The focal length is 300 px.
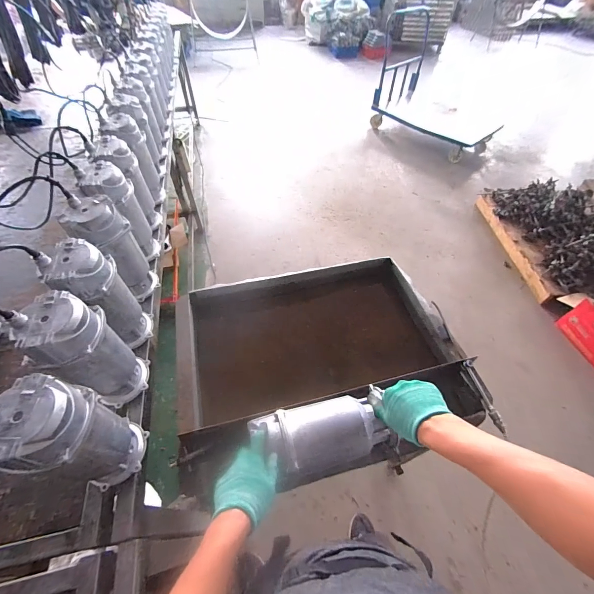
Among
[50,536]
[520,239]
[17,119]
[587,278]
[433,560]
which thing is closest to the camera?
[50,536]

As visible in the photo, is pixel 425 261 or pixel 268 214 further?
pixel 268 214

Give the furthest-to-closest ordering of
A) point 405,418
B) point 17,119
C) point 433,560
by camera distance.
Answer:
point 17,119 → point 433,560 → point 405,418

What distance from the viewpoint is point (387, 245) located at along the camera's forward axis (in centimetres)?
231.7

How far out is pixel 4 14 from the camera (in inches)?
38.93

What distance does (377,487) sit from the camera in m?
1.35

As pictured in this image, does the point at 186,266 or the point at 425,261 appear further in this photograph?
the point at 425,261

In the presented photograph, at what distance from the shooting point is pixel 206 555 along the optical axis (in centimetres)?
38.7

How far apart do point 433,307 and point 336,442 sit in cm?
52.9

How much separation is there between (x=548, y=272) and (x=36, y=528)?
105.35 inches

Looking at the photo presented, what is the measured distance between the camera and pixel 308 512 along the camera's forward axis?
1.29m

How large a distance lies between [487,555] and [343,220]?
6.867 ft

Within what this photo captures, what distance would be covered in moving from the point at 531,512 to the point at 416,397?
186 millimetres

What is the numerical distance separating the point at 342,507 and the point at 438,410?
113.2 cm

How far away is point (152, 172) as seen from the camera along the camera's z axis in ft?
3.78

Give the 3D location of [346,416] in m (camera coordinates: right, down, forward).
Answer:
(0.099, 0.240, 0.598)

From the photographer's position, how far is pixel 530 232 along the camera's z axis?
221.4cm

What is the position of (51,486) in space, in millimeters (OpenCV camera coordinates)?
(-515, 397, 623)

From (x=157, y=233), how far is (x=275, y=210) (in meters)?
1.68

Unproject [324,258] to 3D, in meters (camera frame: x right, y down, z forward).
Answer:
(0.202, -0.286, 2.199)

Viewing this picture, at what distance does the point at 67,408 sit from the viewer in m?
0.45

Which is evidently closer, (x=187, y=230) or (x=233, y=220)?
(x=187, y=230)

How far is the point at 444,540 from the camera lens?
4.065ft
